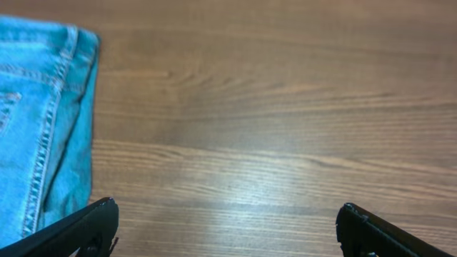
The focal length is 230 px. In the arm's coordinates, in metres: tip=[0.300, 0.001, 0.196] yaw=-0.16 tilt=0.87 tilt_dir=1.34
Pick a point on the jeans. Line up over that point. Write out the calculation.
Jeans: at (48, 50)
Where the gripper would land: (212, 224)
Offset right in the image ≈ -0.224 m
Offset up in the image ≈ 0.205 m
Image right, in the arm's axes = (cos(yaw), sin(yaw)) = (cos(-0.16), sin(-0.16)) = (0.987, -0.159)
Image up, in the arm's axes = (-sin(yaw), cos(yaw)) = (0.159, 0.987)
Move = offset right · image right + offset up · image up = -0.224 · (0.987, -0.159) + 0.205 · (0.159, 0.987) = (-0.188, 0.238) m
New position = tip + move = (0.300, 0.001) + (-0.188, 0.238) = (0.112, 0.239) m
Distance to move = √((-0.188)² + 0.238²) = 0.303 m
Lined up before moving (within 0.02 m)? 0.303 ≥ 0.02, so no
